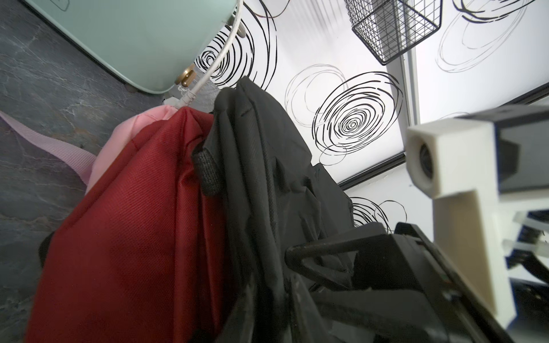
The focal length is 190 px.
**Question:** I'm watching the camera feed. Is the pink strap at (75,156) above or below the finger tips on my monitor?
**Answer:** above

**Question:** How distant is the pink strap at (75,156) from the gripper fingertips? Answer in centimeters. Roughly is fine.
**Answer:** 19 centimeters

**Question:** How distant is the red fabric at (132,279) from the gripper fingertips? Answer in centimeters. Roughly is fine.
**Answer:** 7 centimeters

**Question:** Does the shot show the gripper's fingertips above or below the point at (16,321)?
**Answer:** above

